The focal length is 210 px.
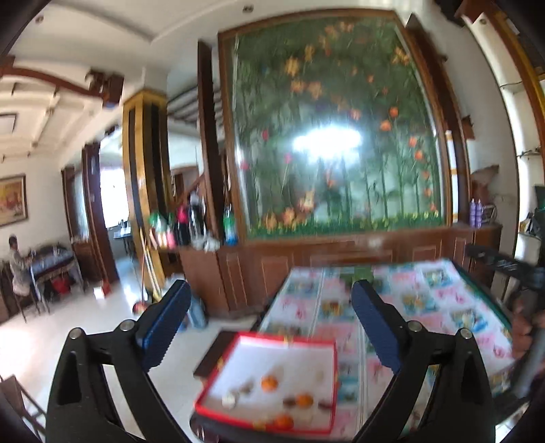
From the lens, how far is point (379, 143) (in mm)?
1366

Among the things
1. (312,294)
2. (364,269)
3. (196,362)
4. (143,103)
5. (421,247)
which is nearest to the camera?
(364,269)

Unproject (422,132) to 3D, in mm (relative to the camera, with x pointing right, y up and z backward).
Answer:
(1222, 746, -1237)

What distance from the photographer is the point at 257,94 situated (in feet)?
4.970

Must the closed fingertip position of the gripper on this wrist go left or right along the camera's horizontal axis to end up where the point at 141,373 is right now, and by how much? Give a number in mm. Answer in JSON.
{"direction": "left", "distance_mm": 41}

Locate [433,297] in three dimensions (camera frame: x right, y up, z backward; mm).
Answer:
(553, -247, -521)

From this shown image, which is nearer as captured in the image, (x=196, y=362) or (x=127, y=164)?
(x=196, y=362)

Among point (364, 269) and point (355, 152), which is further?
point (355, 152)

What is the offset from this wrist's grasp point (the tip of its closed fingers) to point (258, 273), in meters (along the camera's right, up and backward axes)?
(-0.105, -0.379, -1.618)

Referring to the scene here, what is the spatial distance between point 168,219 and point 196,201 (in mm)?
420

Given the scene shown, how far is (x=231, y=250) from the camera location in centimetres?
169.7

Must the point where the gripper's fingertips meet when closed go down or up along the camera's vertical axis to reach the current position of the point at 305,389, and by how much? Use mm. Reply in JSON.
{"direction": "down", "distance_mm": 302}

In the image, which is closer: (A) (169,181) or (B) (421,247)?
(B) (421,247)

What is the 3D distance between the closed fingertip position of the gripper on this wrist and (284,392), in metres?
0.362

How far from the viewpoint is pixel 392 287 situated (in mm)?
663

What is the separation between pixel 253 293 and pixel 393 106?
2.001m

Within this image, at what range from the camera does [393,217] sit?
4.766ft

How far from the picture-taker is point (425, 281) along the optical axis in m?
0.624

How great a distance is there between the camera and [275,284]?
1.723 metres

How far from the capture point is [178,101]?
2.805m

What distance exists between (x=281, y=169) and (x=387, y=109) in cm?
101.0

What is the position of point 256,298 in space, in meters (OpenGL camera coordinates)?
(-0.127, -0.664, -1.813)

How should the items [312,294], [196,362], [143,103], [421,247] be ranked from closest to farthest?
[312,294], [196,362], [421,247], [143,103]

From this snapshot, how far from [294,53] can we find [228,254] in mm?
1830

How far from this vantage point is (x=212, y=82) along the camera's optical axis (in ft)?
5.512

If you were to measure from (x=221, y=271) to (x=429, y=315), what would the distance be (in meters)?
1.521

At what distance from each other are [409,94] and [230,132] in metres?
1.565
